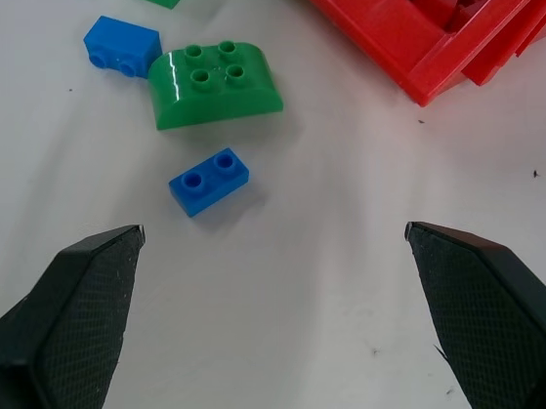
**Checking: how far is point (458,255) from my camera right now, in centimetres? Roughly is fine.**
Roughly 8 centimetres from the viewpoint.

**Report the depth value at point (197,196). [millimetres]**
Roughly 161 millimetres.

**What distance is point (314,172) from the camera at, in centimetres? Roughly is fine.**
It's roughly 19 centimetres from the lens.

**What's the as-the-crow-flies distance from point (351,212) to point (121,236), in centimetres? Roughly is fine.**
Looks like 12 centimetres.

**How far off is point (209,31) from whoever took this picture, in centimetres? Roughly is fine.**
It's about 23 centimetres away.

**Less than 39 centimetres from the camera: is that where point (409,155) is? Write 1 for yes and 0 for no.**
1

